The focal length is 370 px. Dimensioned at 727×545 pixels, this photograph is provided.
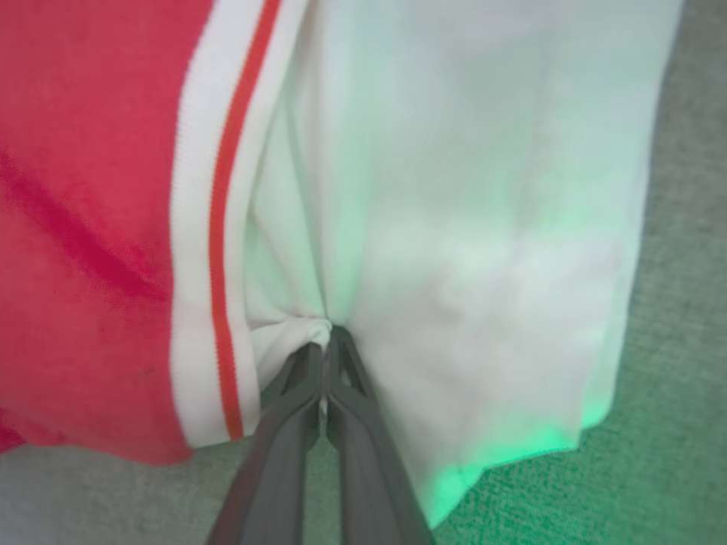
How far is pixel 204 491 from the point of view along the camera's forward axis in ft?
0.303

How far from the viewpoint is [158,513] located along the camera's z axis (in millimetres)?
93

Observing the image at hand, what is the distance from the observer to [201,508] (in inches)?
3.67

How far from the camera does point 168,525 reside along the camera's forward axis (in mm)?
93
